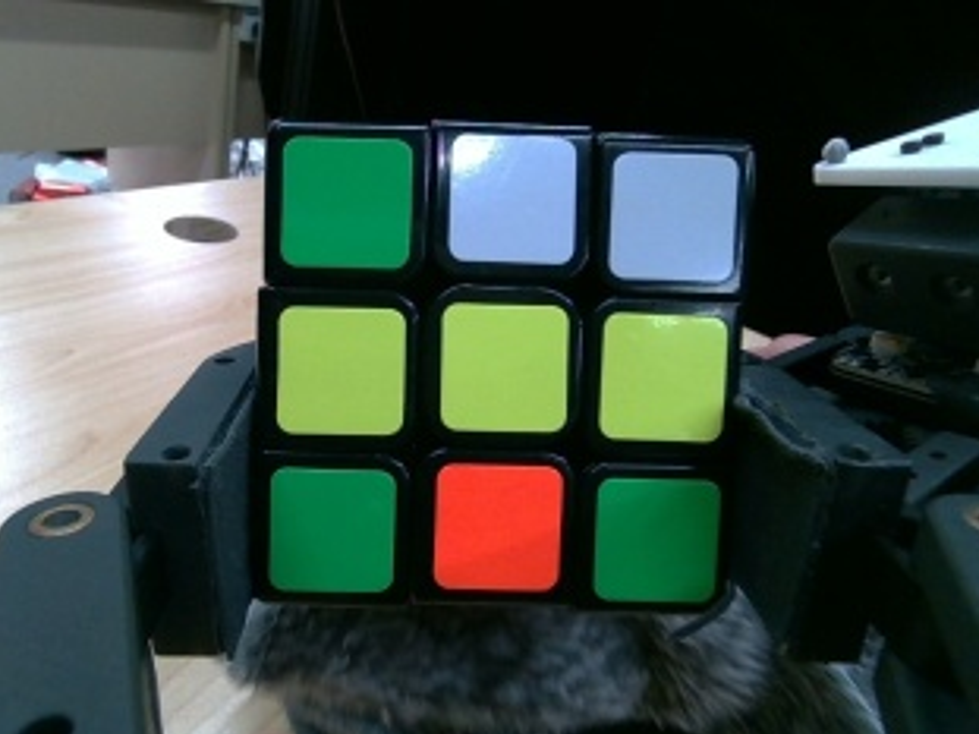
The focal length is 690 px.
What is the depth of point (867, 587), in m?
0.070
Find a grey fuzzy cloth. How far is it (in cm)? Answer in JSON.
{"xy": [451, 682], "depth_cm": 13.2}
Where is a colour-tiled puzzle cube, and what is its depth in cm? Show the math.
Pixel: (505, 288)
Endpoints: (260, 356), (735, 376)
Size in pixels = sqrt((735 - 260)**2 + (376 - 356)**2) = 475 px
Physical size ~ 5.9 cm
Depth = focal length * physical size / size in pixels = 690 * 5.9 / 475 = 8.6 cm
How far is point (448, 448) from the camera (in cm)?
8.6
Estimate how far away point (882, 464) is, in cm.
6.6
